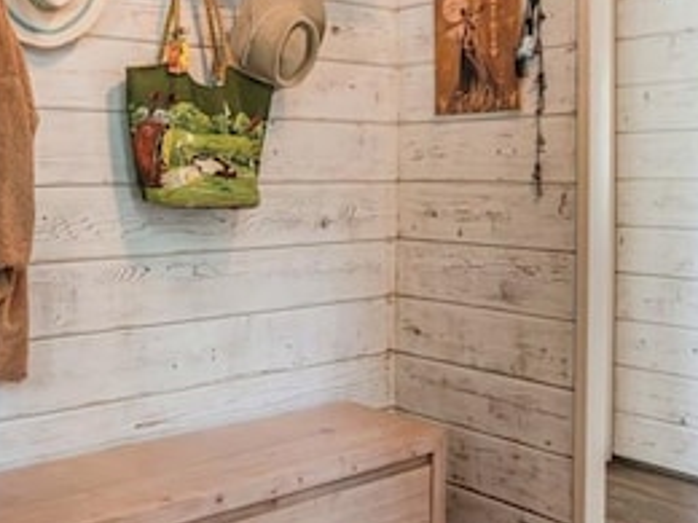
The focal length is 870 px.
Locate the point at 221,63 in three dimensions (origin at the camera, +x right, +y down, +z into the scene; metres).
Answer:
(-0.32, -0.51, 2.16)

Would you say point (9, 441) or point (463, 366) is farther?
point (463, 366)

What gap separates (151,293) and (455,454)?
102cm

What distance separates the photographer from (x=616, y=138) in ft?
11.6

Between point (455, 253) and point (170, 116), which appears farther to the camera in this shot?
point (455, 253)

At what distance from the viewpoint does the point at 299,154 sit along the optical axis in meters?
2.46

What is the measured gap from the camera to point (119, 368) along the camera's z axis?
210 centimetres

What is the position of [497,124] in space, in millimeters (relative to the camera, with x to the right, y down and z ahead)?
(390, -380, 2468)

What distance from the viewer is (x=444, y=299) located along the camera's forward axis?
2.65 metres

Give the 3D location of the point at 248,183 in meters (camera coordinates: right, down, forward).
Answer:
(-0.25, -0.19, 2.14)

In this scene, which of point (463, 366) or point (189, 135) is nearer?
point (189, 135)

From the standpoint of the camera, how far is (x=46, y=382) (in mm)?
1967

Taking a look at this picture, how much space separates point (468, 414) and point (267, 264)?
2.31 feet

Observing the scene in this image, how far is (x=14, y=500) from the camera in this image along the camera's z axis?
1742mm

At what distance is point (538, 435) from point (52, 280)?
4.31 ft

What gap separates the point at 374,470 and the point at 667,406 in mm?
1657

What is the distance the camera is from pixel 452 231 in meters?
2.61

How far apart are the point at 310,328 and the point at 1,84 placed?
1235 millimetres

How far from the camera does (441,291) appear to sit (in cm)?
265

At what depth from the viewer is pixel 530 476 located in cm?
249

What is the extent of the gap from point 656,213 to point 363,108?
136 cm
